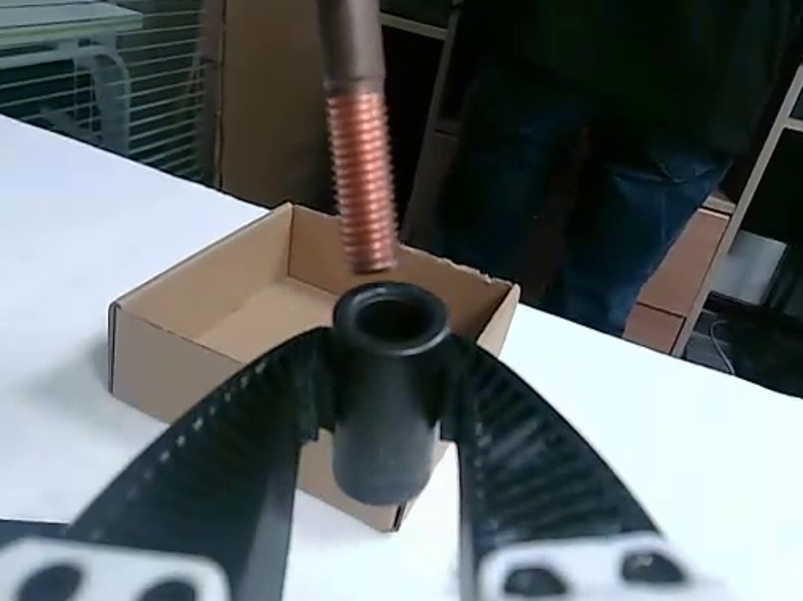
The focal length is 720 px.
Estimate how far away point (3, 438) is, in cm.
29.7
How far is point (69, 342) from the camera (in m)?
0.359
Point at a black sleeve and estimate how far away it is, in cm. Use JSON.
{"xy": [391, 412], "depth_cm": 12.6}
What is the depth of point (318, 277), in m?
0.462
